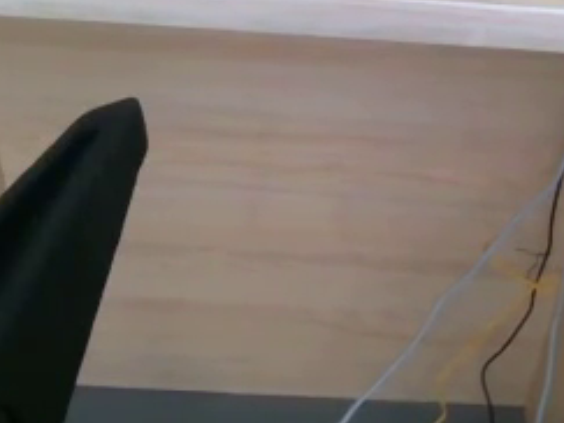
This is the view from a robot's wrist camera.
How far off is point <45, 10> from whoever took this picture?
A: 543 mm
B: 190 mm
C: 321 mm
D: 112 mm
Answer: C
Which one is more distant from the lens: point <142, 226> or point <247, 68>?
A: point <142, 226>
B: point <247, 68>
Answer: A
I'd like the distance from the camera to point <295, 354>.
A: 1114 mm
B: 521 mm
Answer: A
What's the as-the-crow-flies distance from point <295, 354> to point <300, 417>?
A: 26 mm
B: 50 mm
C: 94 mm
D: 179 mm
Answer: C
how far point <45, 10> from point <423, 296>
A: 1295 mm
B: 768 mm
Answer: B
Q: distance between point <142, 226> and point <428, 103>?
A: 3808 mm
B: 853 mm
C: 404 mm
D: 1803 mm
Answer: C
